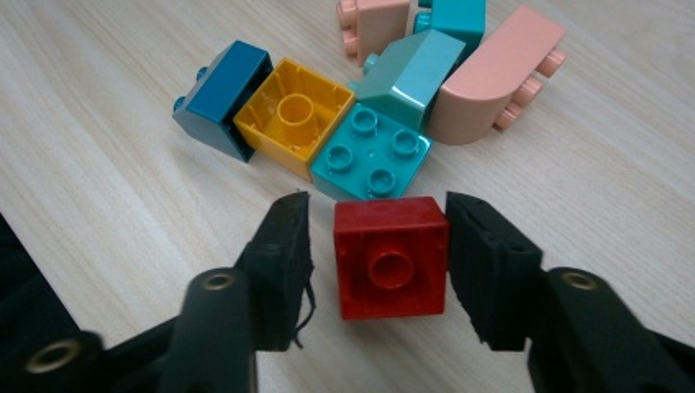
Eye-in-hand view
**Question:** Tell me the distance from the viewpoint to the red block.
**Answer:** Looking through the camera, the red block is about 8.6 cm away.

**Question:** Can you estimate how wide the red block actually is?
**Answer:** Width-wise, the red block comes in at 2.8 cm.

